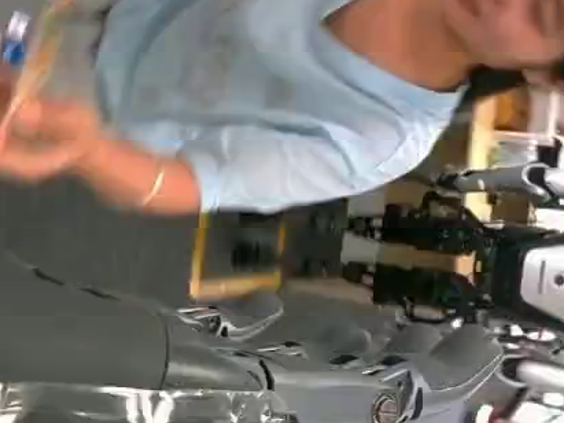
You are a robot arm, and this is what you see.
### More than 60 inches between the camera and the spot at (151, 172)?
No.

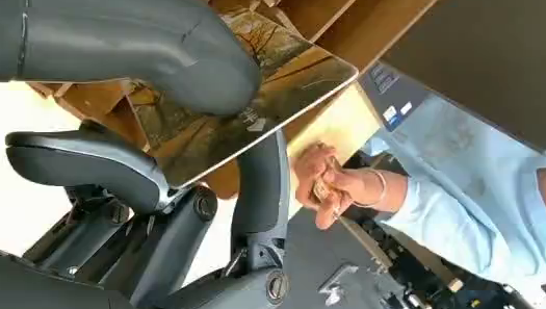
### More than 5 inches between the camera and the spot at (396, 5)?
Yes.

